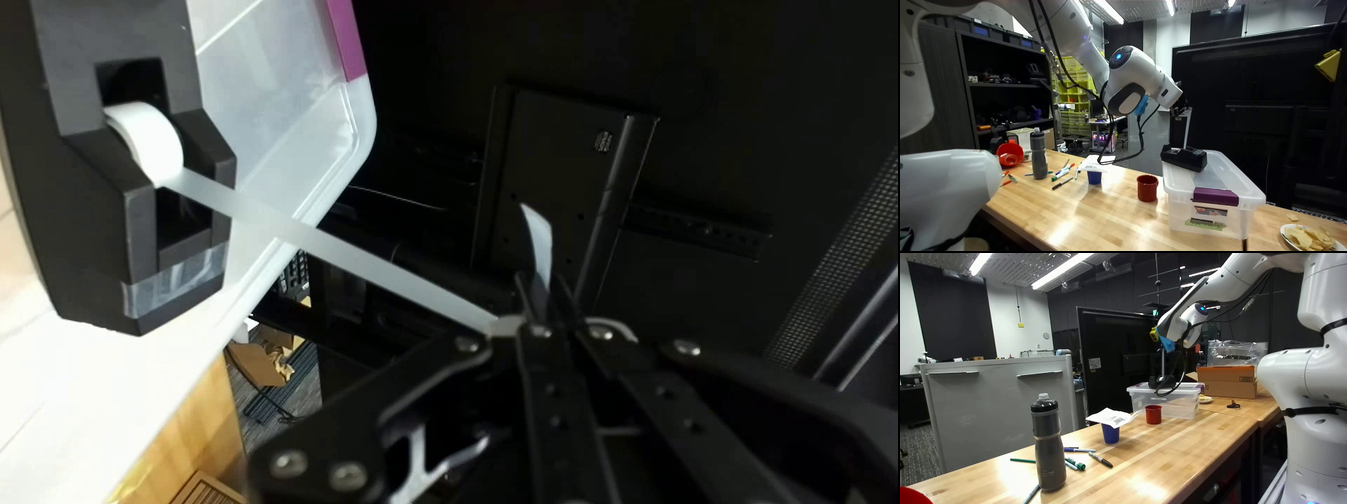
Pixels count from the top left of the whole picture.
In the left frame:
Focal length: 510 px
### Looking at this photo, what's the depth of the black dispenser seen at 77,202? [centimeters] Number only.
20

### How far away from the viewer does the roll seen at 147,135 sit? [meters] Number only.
0.20

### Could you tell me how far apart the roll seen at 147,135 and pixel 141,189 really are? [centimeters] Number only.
2

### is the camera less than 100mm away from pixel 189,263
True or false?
false

